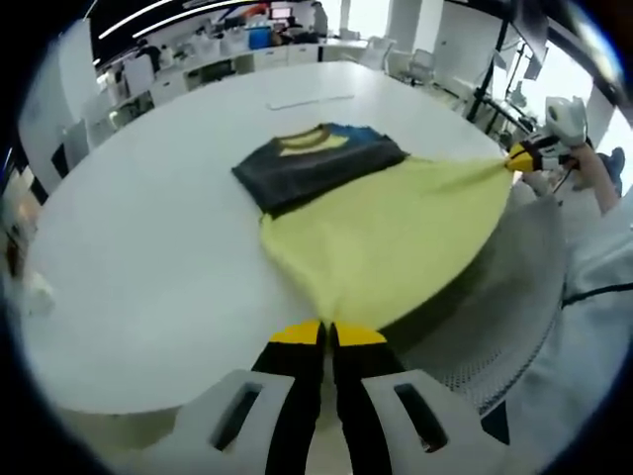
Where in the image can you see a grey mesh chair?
(514, 297)

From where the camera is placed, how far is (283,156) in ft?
1.23

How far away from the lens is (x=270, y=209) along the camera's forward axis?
30.4 centimetres

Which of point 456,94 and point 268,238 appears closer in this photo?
point 268,238

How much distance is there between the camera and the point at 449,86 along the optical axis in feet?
10.48

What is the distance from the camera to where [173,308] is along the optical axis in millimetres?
219

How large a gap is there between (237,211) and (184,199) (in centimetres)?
12.6

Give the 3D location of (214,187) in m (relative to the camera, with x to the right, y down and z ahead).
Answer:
(-0.203, -0.084, 0.340)

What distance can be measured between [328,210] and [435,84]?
17.352 ft

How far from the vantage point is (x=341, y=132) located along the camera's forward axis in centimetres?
43.2

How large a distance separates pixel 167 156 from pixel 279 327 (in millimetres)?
495

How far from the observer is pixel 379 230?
0.27 m

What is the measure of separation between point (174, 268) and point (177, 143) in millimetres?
390

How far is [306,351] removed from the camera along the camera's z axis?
80mm

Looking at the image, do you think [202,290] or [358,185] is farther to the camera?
[358,185]

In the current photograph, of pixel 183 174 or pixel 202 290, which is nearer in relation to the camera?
pixel 202 290

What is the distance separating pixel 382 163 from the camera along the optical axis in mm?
361

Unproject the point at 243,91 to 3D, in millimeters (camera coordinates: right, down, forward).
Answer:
(-314, -549, 633)

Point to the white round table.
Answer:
[148,228]
